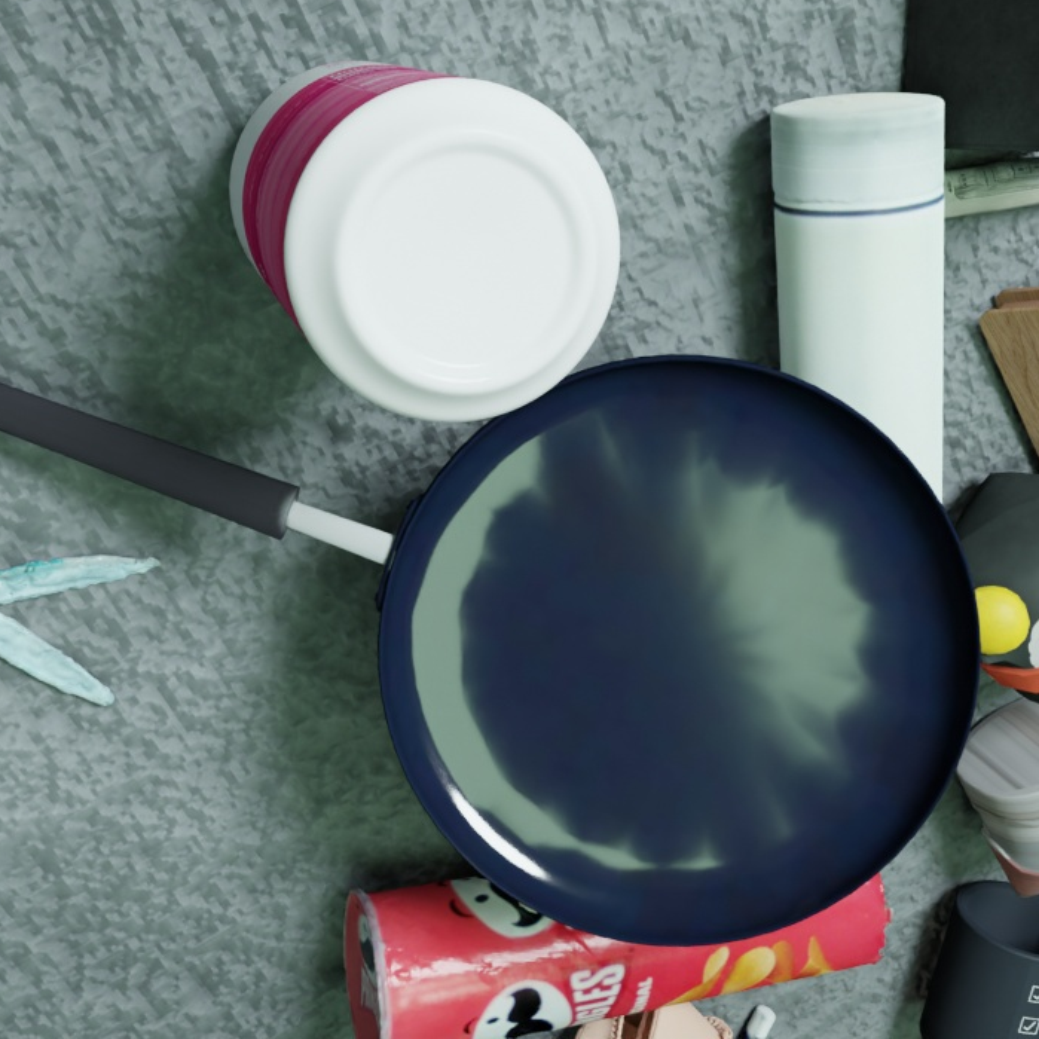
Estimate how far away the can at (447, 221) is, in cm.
41.2
